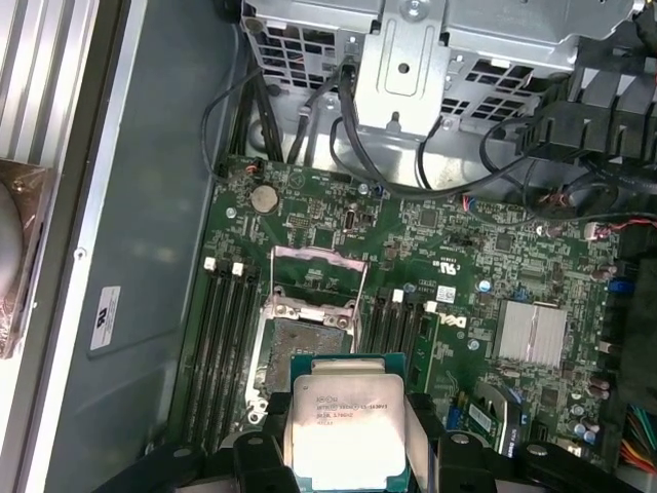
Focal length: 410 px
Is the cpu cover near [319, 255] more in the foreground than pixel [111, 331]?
No.

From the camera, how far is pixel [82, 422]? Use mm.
Pixel [82, 422] sits about 192 mm away.

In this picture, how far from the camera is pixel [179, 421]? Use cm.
Depth: 29.8 cm.

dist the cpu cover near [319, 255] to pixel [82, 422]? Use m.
Looks like 0.175 m.

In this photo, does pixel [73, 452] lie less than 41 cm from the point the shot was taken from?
Yes.

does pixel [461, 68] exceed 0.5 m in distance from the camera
No.

